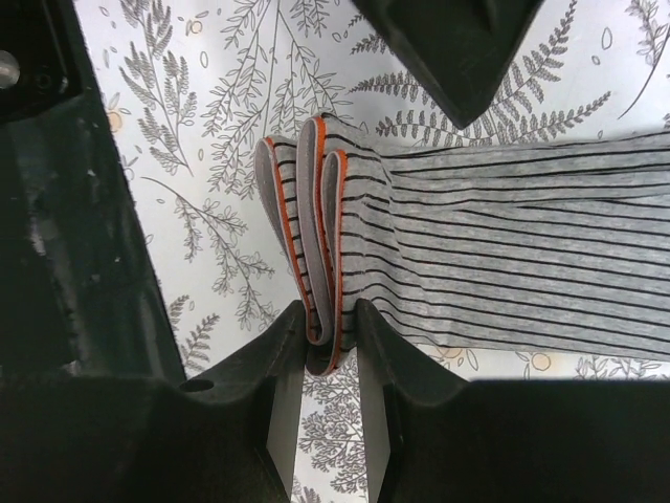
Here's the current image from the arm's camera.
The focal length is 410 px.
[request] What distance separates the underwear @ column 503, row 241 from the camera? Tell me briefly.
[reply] 7.2 inches from the camera.
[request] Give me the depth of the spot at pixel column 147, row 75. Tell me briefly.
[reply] 8.4 inches from the camera.
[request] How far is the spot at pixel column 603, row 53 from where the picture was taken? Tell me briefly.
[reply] Around 6.8 inches.
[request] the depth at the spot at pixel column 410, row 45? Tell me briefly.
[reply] 3.8 inches or so.
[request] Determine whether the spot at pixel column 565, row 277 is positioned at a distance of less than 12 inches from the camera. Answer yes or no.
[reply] yes
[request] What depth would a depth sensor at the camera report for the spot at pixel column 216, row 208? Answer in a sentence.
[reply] The spot at pixel column 216, row 208 sits about 8.4 inches away.
